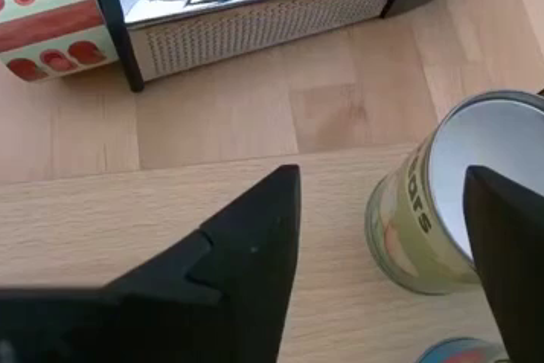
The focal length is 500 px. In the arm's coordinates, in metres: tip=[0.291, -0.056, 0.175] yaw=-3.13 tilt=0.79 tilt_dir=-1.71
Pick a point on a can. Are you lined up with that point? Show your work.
Can: at (511, 133)
Where the gripper would land, going straight down: (317, 269)
Error right in the picture ≈ 0.057 m
Error up in the picture ≈ 0.035 m
Picture right, in the arm's axes = (cos(yaw), sin(yaw)) = (cos(-3.13), sin(-3.13)) = (-1.000, -0.012)
Picture up, in the arm's axes = (-sin(yaw), cos(yaw)) = (0.012, -1.000)
Move = error right · picture right + error up · picture up = 0.057 · (-1.000, -0.012) + 0.035 · (0.012, -1.000) = (-0.057, -0.036) m
Target = tip + move = (0.291, -0.056) + (-0.057, -0.036) = (0.234, -0.092) m
Distance to move = √((-0.057)² + (-0.036)²) = 0.067 m
Lined up (within 0.02 m)? 0.067 ≥ 0.02, so no
